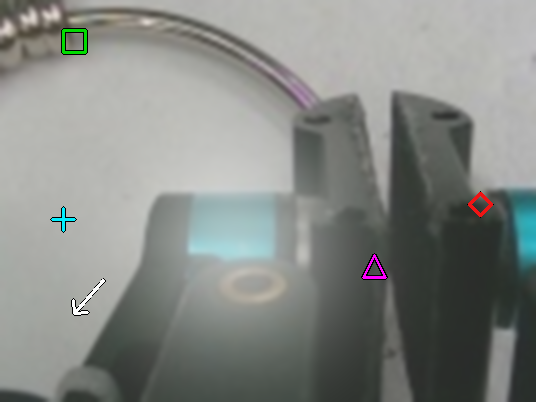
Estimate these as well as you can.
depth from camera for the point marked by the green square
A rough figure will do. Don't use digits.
One hundred twenty-seven millimetres

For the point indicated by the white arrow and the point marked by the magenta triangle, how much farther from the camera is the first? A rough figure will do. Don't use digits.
Twenty-nine millimetres

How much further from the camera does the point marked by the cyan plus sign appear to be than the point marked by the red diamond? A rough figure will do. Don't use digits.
Thirty-six millimetres

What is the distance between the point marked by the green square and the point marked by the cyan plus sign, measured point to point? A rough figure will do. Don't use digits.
Thirty-one millimetres

